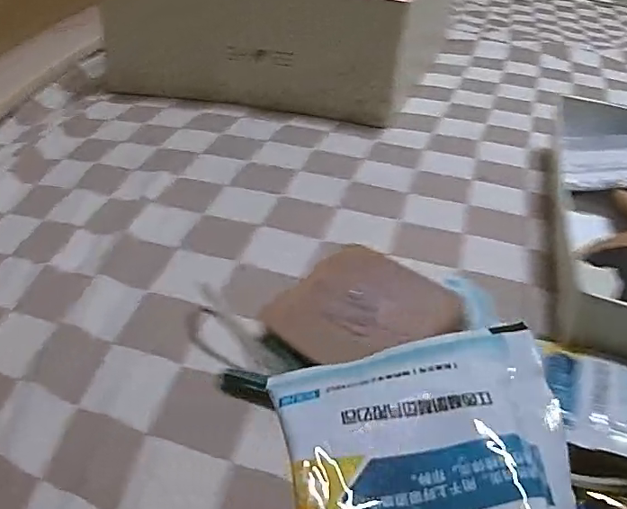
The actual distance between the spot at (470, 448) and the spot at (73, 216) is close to 0.32 meters.
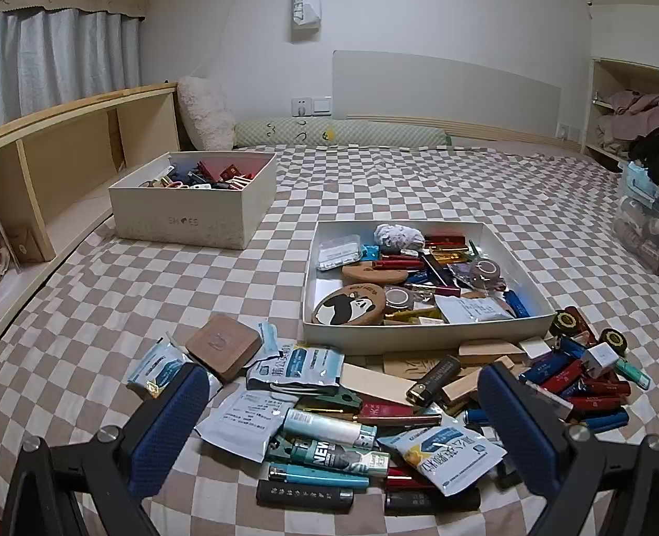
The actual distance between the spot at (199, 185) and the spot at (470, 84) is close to 1.25 meters.
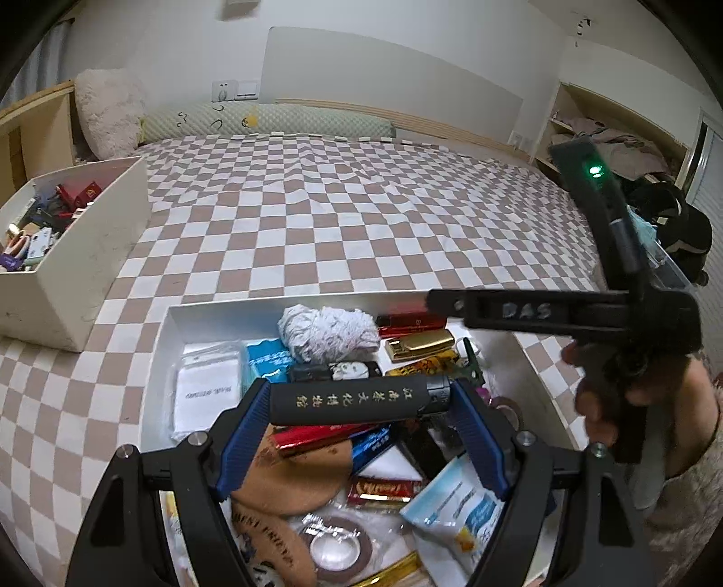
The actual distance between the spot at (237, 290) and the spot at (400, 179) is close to 0.48 meters.
